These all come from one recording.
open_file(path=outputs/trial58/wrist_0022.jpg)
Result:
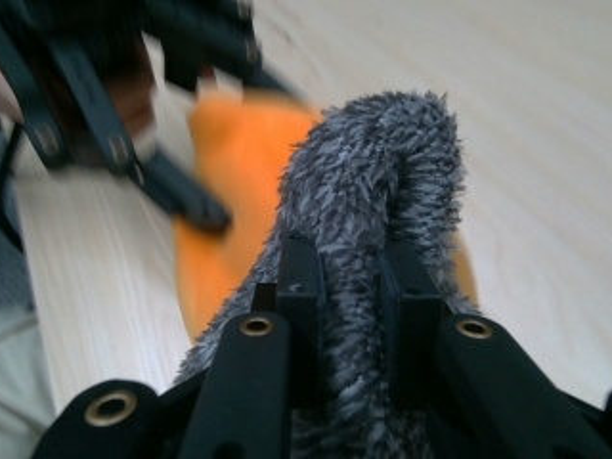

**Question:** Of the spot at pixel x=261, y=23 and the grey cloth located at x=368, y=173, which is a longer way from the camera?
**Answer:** spot at pixel x=261, y=23

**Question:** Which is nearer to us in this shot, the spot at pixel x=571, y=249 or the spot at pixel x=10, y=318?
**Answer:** spot at pixel x=571, y=249

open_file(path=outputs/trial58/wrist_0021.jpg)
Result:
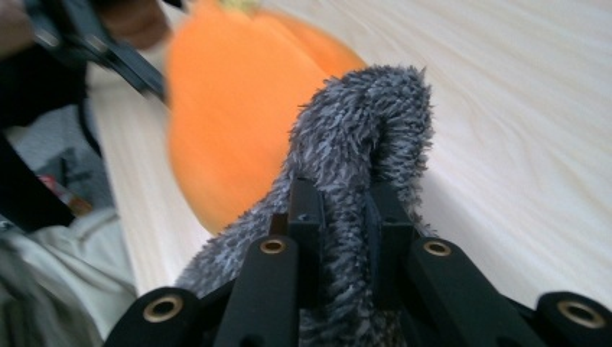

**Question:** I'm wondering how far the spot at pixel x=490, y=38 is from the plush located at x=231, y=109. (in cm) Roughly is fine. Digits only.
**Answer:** 23

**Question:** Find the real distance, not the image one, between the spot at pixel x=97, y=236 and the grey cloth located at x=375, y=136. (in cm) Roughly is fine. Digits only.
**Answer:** 36

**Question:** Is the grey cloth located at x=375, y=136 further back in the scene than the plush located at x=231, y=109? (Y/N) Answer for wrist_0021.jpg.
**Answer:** N

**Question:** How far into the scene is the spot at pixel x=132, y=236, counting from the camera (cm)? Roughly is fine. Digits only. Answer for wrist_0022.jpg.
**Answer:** 27

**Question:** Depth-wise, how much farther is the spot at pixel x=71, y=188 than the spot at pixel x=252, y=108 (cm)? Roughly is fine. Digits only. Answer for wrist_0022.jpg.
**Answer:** 14

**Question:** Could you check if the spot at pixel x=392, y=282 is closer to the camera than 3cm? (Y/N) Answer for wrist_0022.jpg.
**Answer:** N

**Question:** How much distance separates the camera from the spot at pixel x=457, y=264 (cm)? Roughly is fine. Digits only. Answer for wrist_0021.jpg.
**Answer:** 6

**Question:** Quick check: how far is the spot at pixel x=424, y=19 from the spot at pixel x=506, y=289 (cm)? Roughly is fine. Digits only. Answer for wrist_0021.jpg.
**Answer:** 23

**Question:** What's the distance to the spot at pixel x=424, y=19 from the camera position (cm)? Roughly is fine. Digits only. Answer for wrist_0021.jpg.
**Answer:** 28

